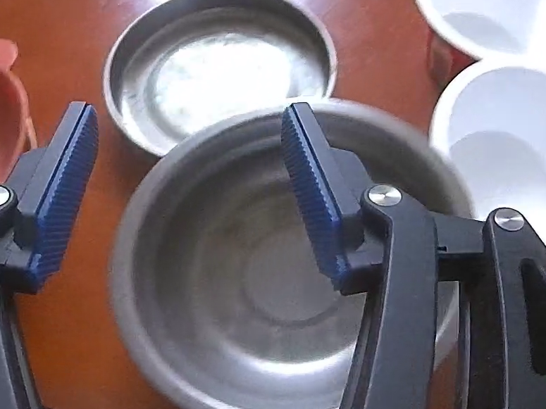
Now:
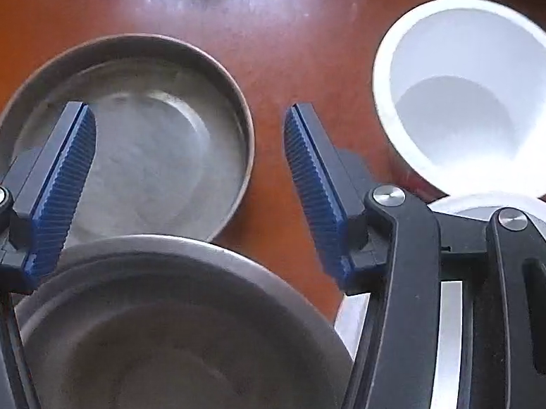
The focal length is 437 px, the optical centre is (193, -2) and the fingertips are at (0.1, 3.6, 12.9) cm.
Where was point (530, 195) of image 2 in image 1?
[542, 62]
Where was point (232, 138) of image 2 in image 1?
[310, 60]
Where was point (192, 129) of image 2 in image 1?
[274, 56]
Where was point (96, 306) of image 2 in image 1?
[217, 194]
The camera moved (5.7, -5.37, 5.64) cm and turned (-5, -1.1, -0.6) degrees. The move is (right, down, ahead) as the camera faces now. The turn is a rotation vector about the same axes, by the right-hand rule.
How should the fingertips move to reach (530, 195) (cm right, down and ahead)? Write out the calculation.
In image 1: (542, 62)
Lens distortion: too large to triangulate
Depth by eye: about 11.7 cm
Right of the camera: about 13.0 cm
Down from the camera: about 7.6 cm
Offset = (right, down, depth) - fingertips = (13.0, 7.6, 11.7) - (0.1, 3.6, 12.9) = (12.9, 4.0, -1.2) cm
Between the fingers? no
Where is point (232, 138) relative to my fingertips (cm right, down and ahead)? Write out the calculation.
In image 1: (310, 60)
Lens distortion: small
With the camera's turn undone = (310, 60) rotated by (5, 1.1, 0.6) degrees = (318, 23)
Parallax in y = 23 - 138 = -115 px
Pixels from centre = 23 - (-2) = 25 px
Depth = (focal length * move down - pixels from centre * move ahead) / parallax = (437 * (-5.37) - 25 * 5.64) / (-115) = (-2346.69 - 141) / (-115) = -2487.69 / (-115) = 21.6 cm
Right of the camera: about 2.0 cm
Down from the camera: about 7.3 cm
Offset = (right, down, depth) - fingertips = (2.0, 7.3, 21.6) - (0.1, 3.6, 12.9) = (1.9, 3.7, 8.7) cm
Between the fingers? no
